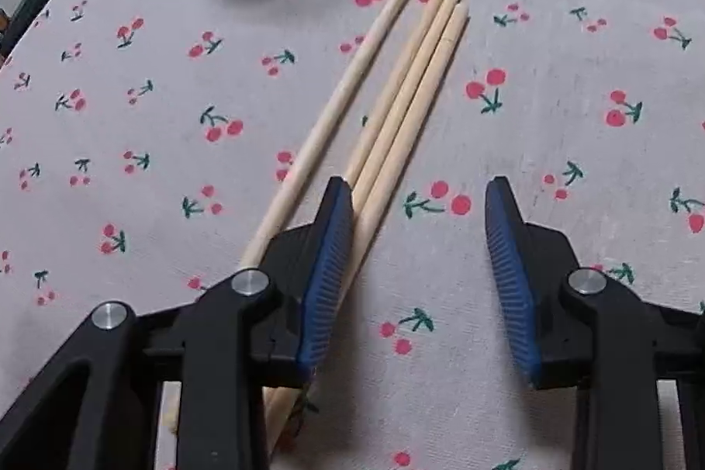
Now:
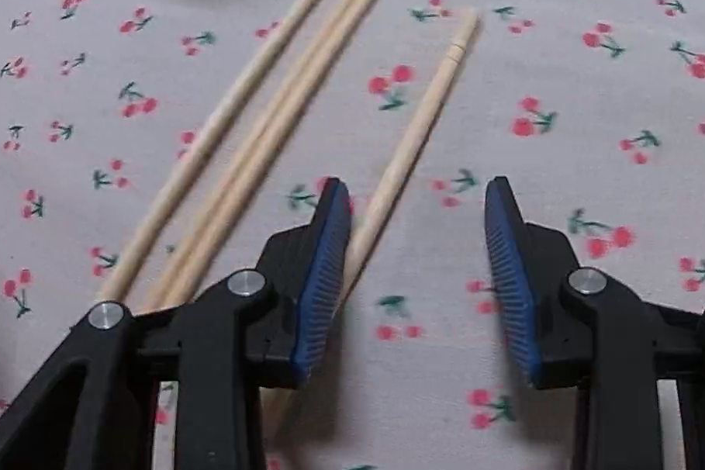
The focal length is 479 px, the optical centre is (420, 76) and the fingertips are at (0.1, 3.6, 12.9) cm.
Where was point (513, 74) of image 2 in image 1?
[596, 70]
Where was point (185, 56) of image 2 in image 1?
[267, 76]
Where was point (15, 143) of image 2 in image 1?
[83, 177]
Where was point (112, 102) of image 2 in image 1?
[191, 127]
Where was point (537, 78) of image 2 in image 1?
[618, 72]
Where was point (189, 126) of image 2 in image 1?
[283, 146]
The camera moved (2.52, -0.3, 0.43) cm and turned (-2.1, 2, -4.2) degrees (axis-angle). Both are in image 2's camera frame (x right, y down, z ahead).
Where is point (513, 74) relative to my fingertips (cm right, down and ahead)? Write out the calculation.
Match in image 1: (596, 70)
Lens distortion: too large to triangulate
Depth ≈ 15.4 cm
Right of the camera = (x - centre x) · depth / focal length = (513 - 420) · 15.4 / 479 = 3.0 cm
Down from the camera = (y - centre y) · depth / focal length = (74 - 76) · 15.4 / 479 = -0.1 cm
From the fingertips = (right, down, depth) - fingertips = (3.0, -0.1, 15.4) - (0.1, 3.6, 12.9) = (2.9, -3.7, 2.5) cm
Between the fingers? no
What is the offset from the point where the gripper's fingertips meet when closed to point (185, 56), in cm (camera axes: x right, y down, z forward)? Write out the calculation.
Match in image 1: (267, 76)
Lens distortion: too large to triangulate
Depth ≈ 16.0 cm
Right of the camera ≈ -8.6 cm
Down from the camera ≈ -0.7 cm
From the fingertips = (right, down, depth) - fingertips = (-8.6, -0.7, 16.0) - (0.1, 3.6, 12.9) = (-8.7, -4.3, 3.1) cm
Between the fingers? no
